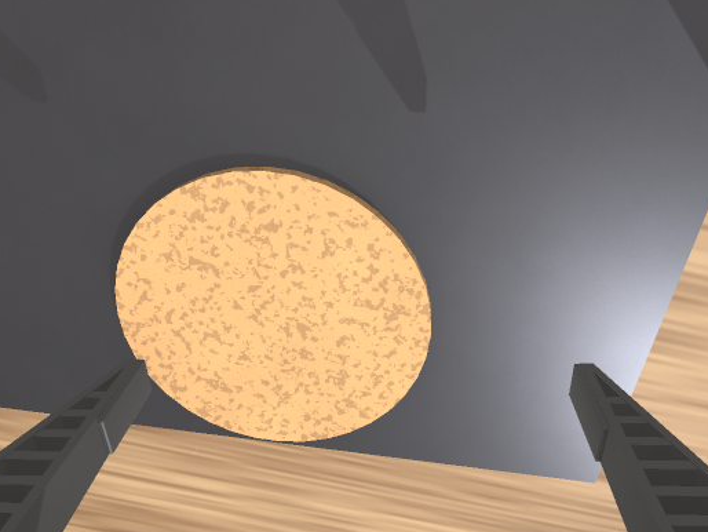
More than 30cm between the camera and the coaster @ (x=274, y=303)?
no
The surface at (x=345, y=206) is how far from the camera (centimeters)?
Close to 16.1cm.
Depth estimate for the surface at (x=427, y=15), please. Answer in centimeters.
That's 14.0cm.
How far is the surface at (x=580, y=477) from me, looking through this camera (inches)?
It's about 8.0in away.
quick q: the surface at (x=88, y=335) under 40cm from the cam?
yes
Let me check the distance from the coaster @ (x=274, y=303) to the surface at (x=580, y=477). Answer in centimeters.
Approximately 12.9cm.
